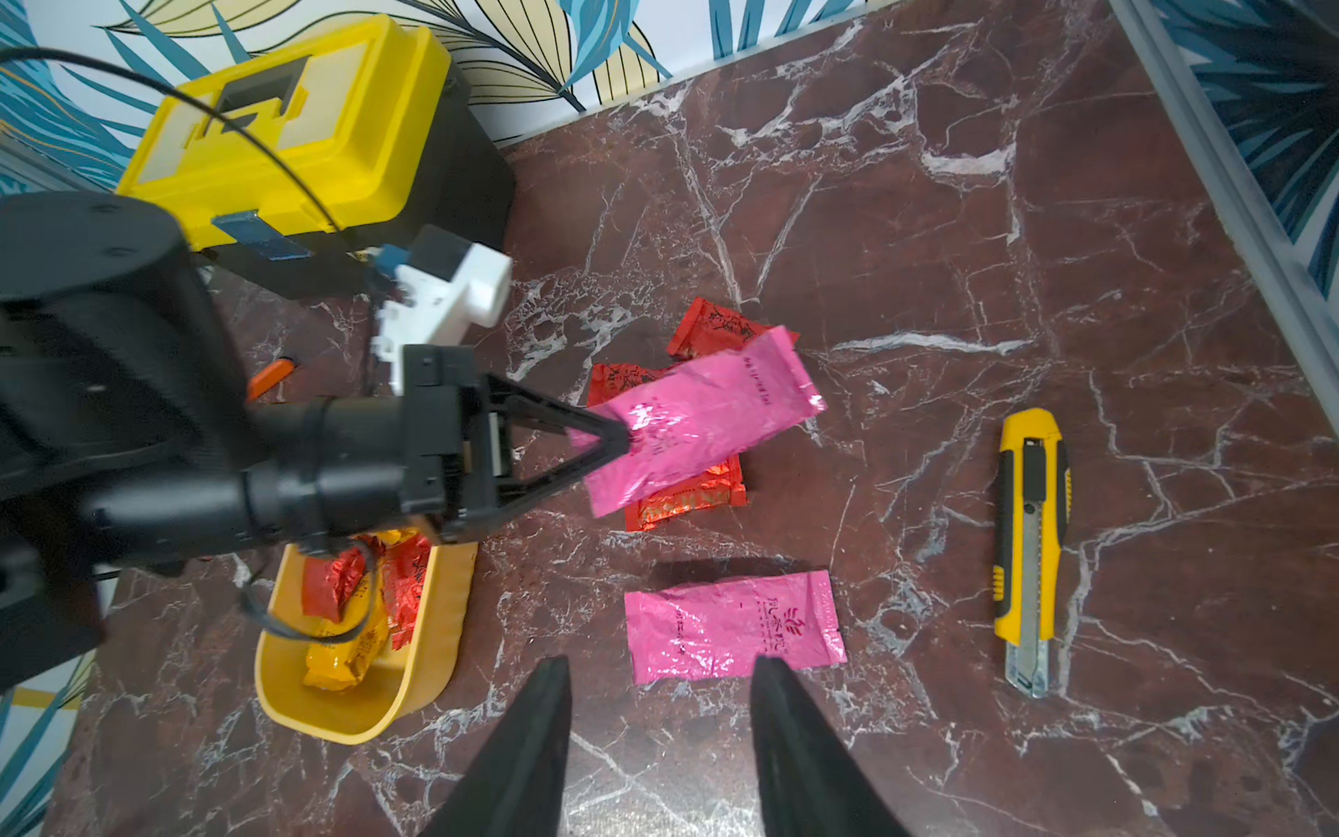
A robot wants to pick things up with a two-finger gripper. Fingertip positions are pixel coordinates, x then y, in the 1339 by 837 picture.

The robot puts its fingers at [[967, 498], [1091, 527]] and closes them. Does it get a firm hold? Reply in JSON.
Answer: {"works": true}

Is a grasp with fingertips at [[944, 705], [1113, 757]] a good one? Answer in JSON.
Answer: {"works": false, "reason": "misses"}

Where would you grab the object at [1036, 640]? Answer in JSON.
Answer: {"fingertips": [[973, 534], [1077, 555]]}

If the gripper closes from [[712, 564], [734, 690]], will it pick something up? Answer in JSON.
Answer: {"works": true}

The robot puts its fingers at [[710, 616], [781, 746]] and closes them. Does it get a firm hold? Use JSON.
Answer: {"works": false, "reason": "finger_hits_object"}

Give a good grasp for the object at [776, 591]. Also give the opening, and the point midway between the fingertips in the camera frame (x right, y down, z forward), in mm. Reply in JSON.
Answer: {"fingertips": [[726, 566], [743, 689]], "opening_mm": 74, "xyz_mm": [54, 139, 329]}

